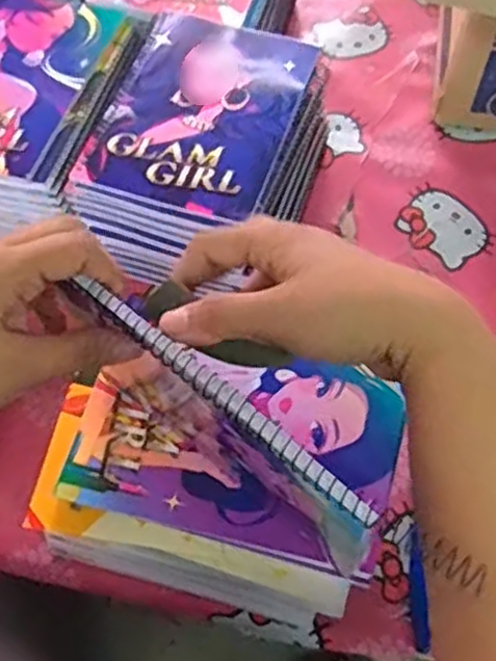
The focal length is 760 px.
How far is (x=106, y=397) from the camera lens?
0.492 metres

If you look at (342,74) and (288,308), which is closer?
(288,308)

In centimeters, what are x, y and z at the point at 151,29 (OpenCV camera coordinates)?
(-8.5, -26.5, 68.0)

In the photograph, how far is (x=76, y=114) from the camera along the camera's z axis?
629 millimetres

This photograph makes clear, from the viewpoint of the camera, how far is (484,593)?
1.037 feet

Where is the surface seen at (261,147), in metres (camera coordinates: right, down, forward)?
(0.011, -0.145, 0.603)

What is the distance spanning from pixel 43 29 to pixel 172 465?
423 millimetres

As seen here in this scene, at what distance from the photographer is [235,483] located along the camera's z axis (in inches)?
18.17

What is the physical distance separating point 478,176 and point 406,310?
0.458 meters

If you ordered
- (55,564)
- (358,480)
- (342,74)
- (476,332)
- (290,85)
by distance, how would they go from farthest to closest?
(342,74), (290,85), (55,564), (358,480), (476,332)

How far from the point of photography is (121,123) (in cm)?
62.1

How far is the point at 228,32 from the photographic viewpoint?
2.189 feet

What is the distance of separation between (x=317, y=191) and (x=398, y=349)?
16.93 inches

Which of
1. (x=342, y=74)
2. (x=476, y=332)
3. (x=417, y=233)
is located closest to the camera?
(x=476, y=332)

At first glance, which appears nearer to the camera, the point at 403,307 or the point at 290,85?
the point at 403,307

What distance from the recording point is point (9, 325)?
34.8cm

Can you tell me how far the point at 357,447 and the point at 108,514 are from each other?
0.523 ft

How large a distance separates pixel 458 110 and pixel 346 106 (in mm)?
112

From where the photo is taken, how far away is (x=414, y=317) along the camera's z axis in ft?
1.058

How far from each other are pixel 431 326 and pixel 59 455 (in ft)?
0.864

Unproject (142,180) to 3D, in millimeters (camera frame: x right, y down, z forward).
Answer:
(-81, -116, 595)

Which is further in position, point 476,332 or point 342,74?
point 342,74

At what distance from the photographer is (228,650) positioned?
115.6cm
